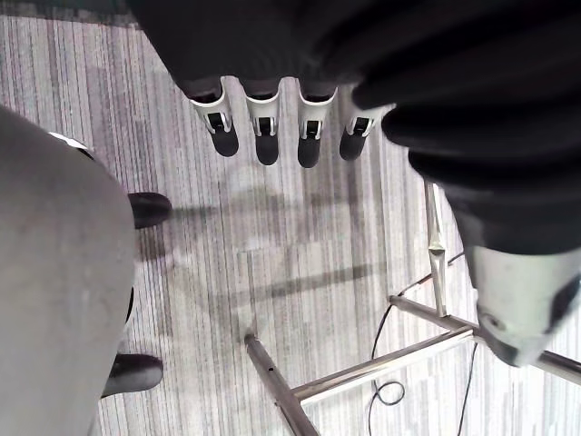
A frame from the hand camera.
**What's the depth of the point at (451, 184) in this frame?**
2.9 in.

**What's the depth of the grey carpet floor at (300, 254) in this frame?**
25.9 in.

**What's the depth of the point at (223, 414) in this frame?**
23.4 in.

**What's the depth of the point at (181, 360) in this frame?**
22.2 in.

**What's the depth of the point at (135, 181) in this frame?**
21.0 in.

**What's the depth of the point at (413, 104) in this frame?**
2.6 in.

